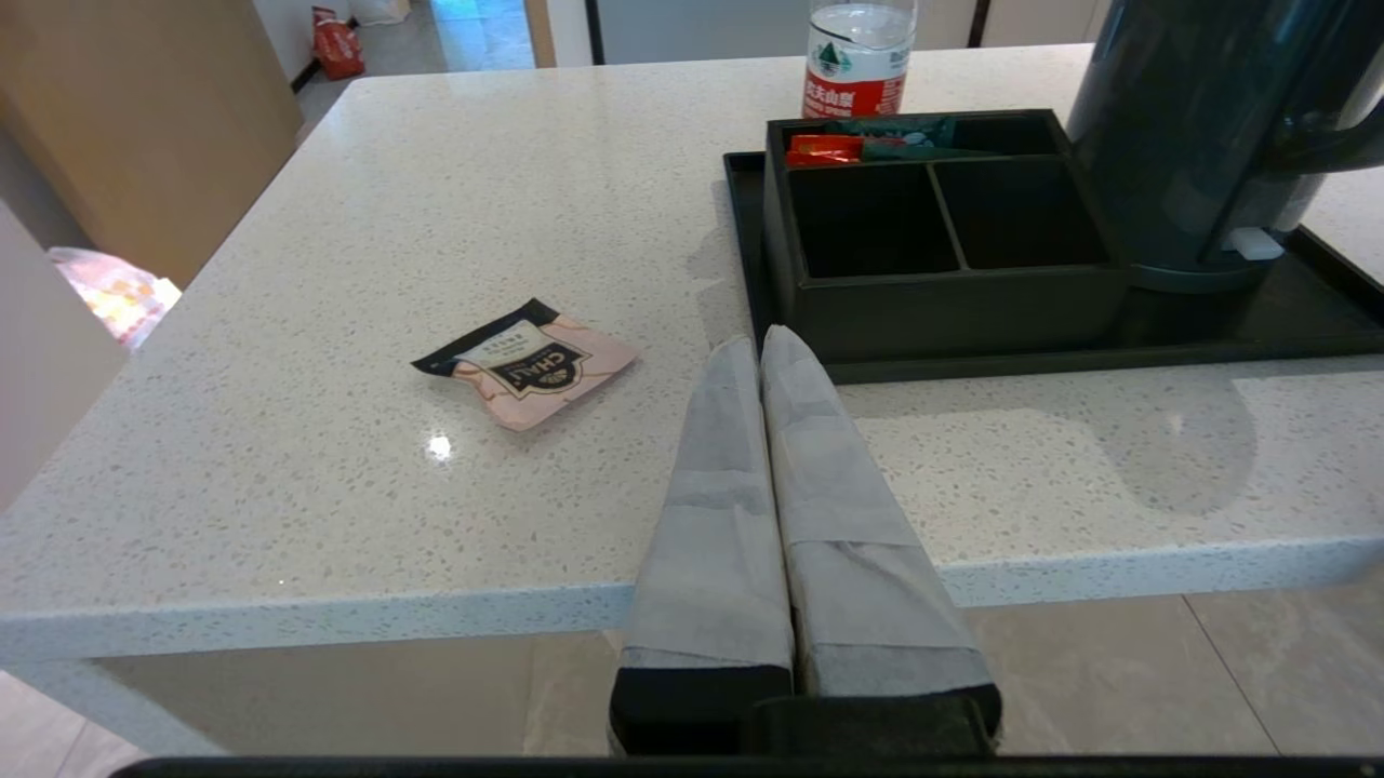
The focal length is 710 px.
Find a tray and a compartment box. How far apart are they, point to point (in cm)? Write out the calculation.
Tray: at (1309, 314), depth ≈ 39.2 cm
Compartment box: at (939, 257), depth ≈ 34.7 cm
Difference across the image ≈ 22.9 cm
Depth difference = 39.2 - 34.7 = 4.5 cm
Straight-line distance = √(difference across the image² + depth difference²) = √(22.9² + 4.5²) = 23.3 cm
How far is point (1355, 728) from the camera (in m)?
1.042
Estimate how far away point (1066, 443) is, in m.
0.339
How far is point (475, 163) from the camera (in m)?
0.554
